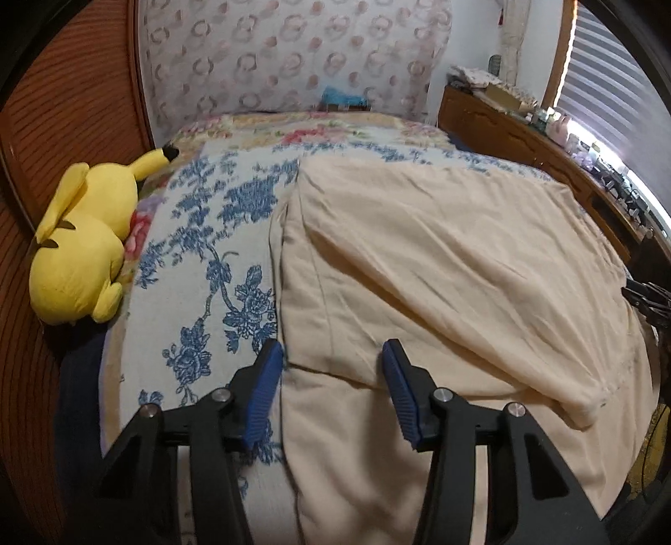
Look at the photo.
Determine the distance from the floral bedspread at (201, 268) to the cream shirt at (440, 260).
6.1 inches

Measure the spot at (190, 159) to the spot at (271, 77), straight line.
49.1 inches

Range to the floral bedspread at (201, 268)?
6.1 inches

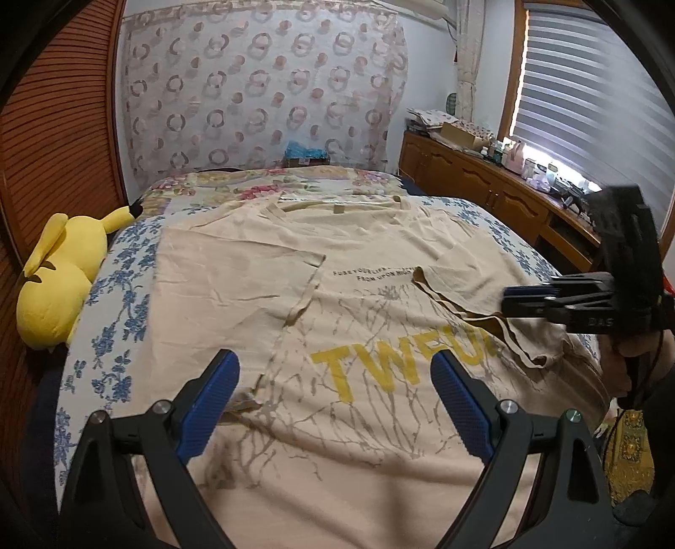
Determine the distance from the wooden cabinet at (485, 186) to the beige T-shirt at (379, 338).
62.2 inches

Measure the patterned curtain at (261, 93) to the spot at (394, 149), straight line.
49.4 inches

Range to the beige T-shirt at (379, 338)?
8.0 inches

